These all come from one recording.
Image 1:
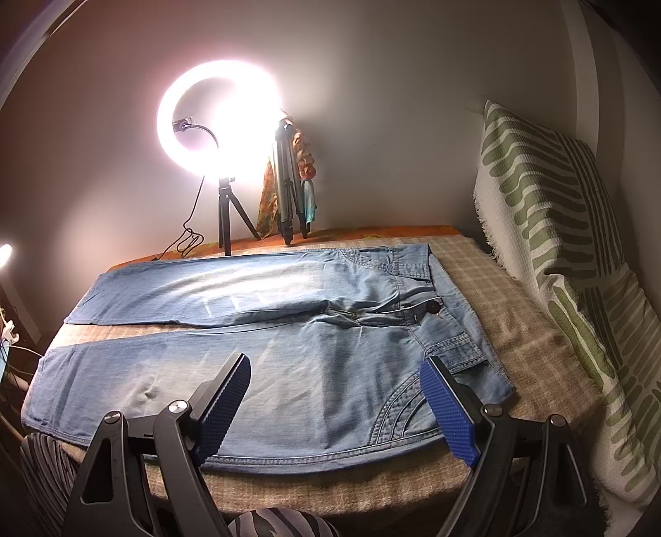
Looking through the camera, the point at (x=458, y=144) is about 23 inches away.
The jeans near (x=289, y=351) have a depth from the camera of 14 inches.
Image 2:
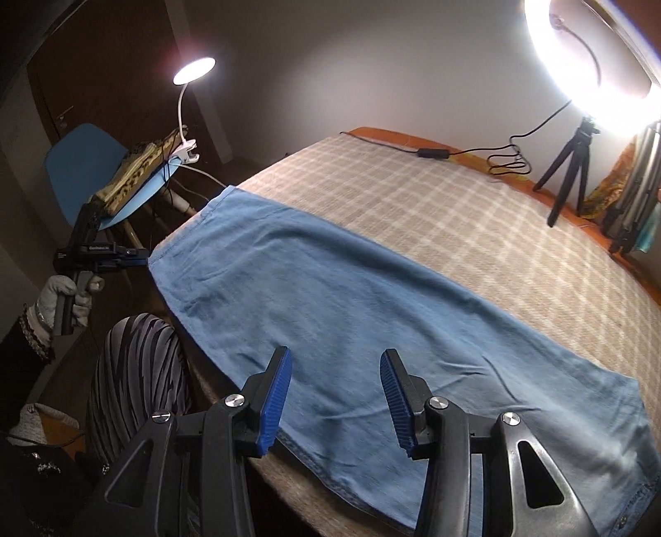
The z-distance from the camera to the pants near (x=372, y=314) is 10 inches.
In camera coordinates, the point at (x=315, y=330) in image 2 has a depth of 10 inches.
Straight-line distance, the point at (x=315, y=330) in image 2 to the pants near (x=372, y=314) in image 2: 2 inches.
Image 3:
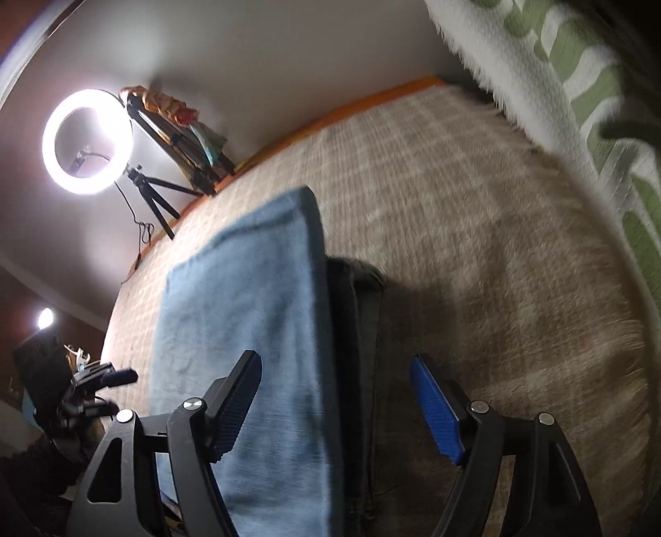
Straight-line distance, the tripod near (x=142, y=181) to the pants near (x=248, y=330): 21 inches.
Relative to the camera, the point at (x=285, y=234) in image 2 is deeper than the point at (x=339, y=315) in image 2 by 3 inches.
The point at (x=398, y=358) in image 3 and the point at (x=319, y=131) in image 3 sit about 15 inches from each other.
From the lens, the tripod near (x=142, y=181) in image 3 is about 17 inches away.
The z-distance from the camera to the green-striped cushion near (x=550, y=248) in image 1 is 16 inches.
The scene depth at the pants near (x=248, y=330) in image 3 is 6 inches.
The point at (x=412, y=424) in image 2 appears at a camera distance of 3 inches.
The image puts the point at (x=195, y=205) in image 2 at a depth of 46 inches.
